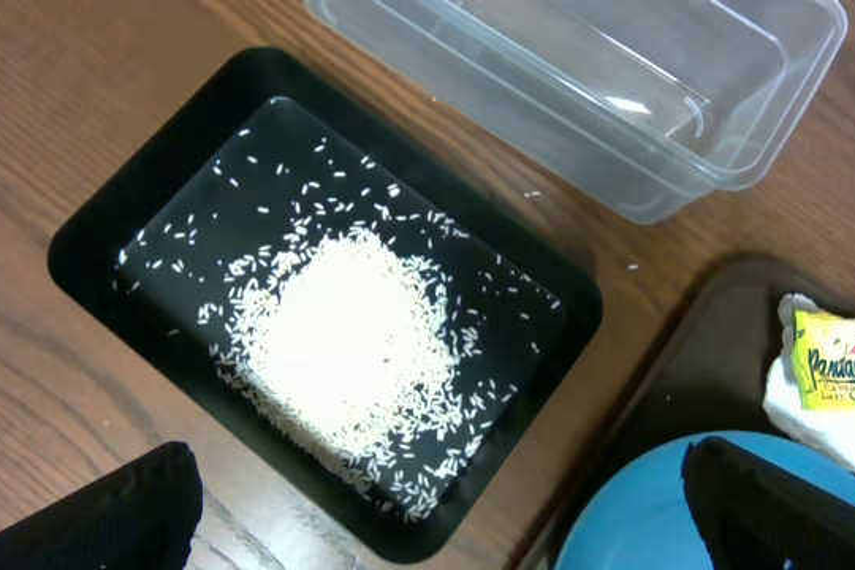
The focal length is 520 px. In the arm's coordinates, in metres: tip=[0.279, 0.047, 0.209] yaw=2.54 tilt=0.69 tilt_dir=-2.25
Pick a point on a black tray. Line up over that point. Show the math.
Black tray: pixel (141, 200)
Spot straight below the gripper: (411, 427)
Error right in the image ≈ -0.170 m
Error up in the image ≈ 0.132 m
Image right, in the arm's axes = (cos(yaw), sin(yaw)) = (cos(2.54), sin(2.54)) = (-0.824, 0.566)
Image up, in the arm's axes = (-sin(yaw), cos(yaw)) = (-0.566, -0.824)
Move = error right * image right + error up * image up = -0.170 * (-0.824, 0.566) + 0.132 * (-0.566, -0.824) = (0.065, -0.205) m
Target = tip + move = (0.279, 0.047) + (0.065, -0.205) = (0.344, -0.158) m
Length of the move = sqrt(0.065^2 + (-0.205)^2) = 0.215 m
Lined up already (within 0.02 m)? 0.215 >= 0.02, so no
